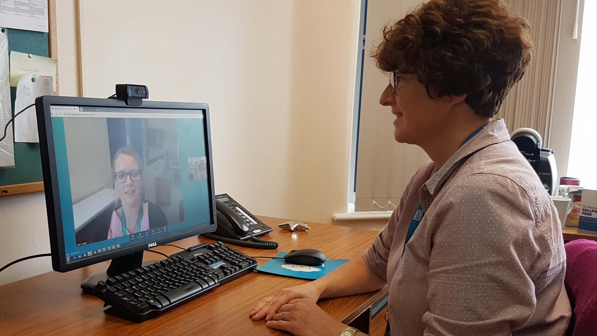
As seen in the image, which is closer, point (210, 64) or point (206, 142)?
point (206, 142)

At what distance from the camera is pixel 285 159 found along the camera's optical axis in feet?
8.00

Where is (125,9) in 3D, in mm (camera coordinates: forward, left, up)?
(1511, 582, 533)

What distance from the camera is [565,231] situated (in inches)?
89.4

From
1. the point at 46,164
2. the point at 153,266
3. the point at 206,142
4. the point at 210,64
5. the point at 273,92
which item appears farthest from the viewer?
the point at 273,92

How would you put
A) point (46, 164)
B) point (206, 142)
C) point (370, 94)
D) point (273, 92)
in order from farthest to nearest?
point (370, 94) > point (273, 92) > point (206, 142) > point (46, 164)

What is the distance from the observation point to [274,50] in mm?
2291

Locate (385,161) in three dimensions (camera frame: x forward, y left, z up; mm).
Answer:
(2852, -553, 40)

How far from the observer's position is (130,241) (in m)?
1.07

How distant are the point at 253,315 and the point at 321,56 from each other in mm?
1834

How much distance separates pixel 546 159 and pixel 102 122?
7.83 feet

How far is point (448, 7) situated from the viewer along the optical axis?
0.96m

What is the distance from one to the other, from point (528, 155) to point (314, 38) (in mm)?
1390

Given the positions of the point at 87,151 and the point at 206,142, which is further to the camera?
the point at 206,142

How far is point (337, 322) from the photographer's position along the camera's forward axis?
951 millimetres

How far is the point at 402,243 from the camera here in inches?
42.9

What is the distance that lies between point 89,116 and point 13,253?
0.52 meters

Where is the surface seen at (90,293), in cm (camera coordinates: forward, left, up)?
(106, 49, -29)

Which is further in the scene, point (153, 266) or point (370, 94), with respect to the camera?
point (370, 94)

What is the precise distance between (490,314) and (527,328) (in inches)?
6.3

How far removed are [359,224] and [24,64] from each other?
2059 millimetres

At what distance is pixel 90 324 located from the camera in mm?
898

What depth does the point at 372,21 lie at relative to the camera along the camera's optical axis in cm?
272
